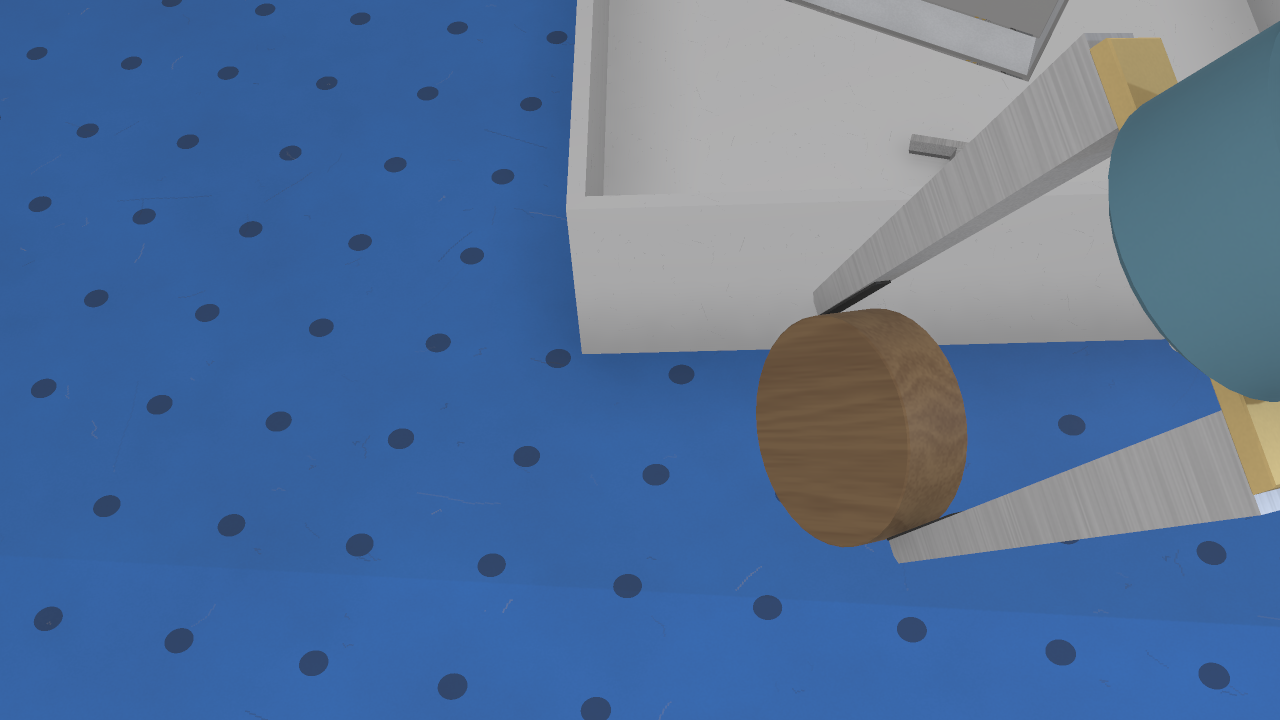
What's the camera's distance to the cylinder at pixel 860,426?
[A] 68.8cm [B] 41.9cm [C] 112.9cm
B
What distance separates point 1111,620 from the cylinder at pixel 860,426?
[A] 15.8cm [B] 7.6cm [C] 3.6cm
A
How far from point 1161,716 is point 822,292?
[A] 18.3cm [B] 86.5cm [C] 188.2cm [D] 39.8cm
A
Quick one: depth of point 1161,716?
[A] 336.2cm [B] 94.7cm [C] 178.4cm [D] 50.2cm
D
